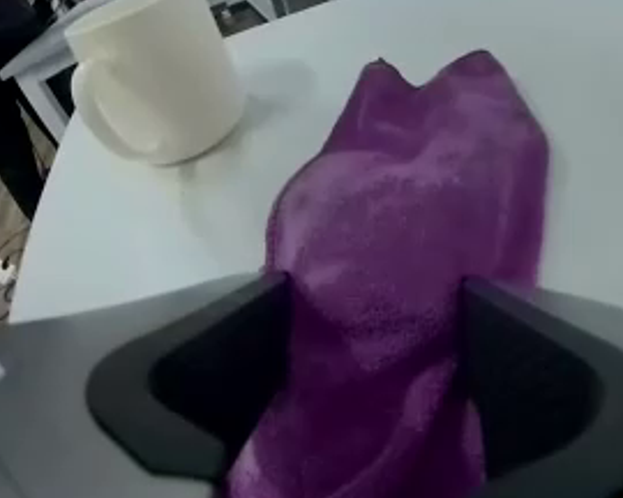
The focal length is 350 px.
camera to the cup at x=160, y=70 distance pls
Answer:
approximately 15.8 centimeters
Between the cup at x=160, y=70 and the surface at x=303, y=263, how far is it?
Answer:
approximately 12.7 centimeters
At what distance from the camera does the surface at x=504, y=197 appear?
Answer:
approximately 10.6 centimeters
